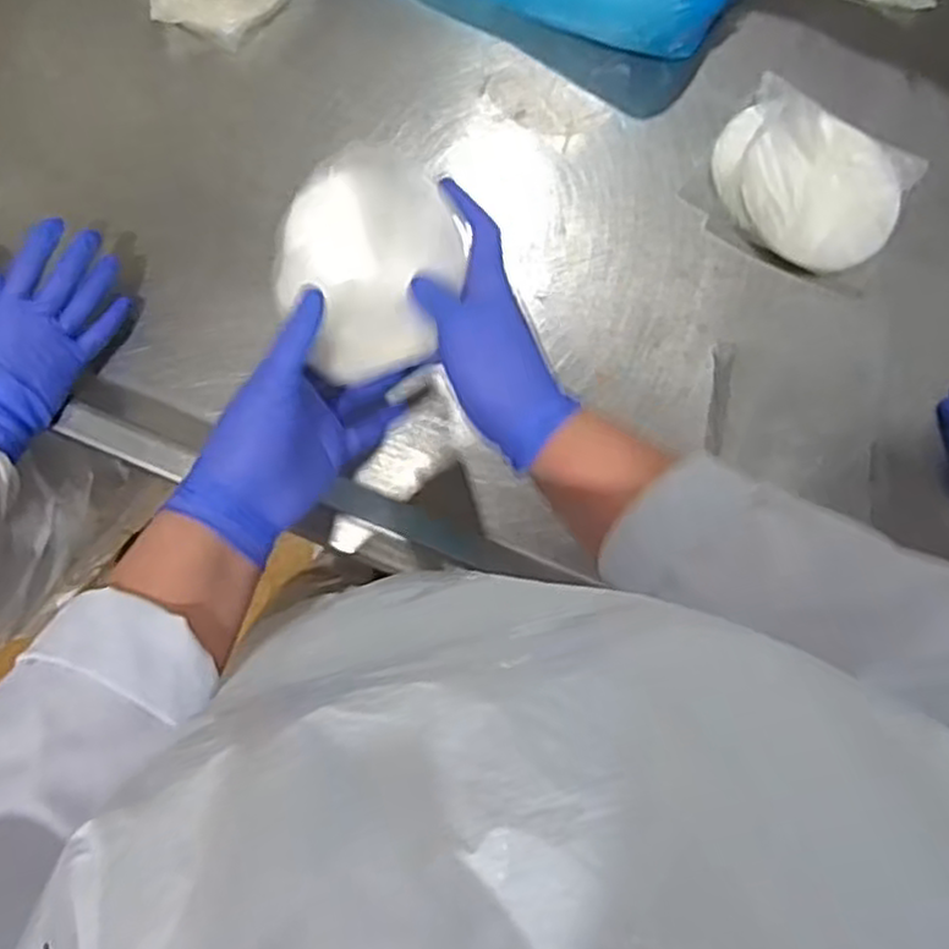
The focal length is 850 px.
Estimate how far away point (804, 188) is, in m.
0.658
